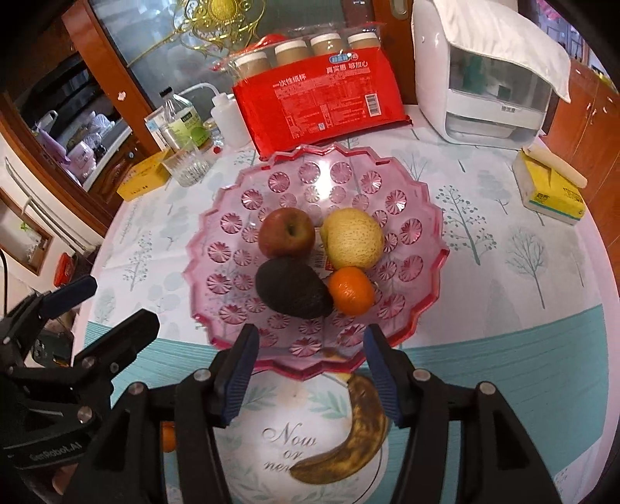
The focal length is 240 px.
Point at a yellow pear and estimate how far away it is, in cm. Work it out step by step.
Pixel: (352, 237)
Opposite edges: (351, 207), (352, 265)
Size in pixels = √((352 − 351)² + (265 − 207)²) = 58 px
True size ≈ 5.6 cm
Distance = focal length × true size / size in pixels = 240 × 5.6 / 58 = 23.2 cm
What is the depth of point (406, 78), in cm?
36.7
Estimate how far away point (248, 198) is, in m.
0.300
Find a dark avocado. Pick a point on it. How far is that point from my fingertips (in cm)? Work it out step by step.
Where the fingertips would meet: at (312, 331), depth ≈ 12.9 cm
Dark avocado: at (287, 284), depth ≈ 21.8 cm
Forward = object depth − fingertip depth = 21.8 − 12.9 = 8.9 cm
Right of the fingertips ≈ -2.3 cm
Down from the fingertips ≈ -2.0 cm
Straight-line distance = √(forward² + right² + down²) = √(8.9² + (-2.3)² + (-2.0)²) = 9.4 cm
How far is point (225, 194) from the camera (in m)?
0.287
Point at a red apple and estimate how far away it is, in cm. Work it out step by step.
Pixel: (287, 232)
Opposite edges: (258, 233), (314, 231)
Size in pixels = √((314 − 258)² + (233 − 231)²) = 56 px
True size ≈ 6.1 cm
Distance = focal length × true size / size in pixels = 240 × 6.1 / 56 = 26.1 cm
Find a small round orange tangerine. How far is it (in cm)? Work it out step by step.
Pixel: (352, 291)
Opposite edges: (342, 267), (360, 314)
Size in pixels = √((360 − 342)² + (314 − 267)²) = 50 px
True size ≈ 4.5 cm
Distance = focal length × true size / size in pixels = 240 × 4.5 / 50 = 21.6 cm
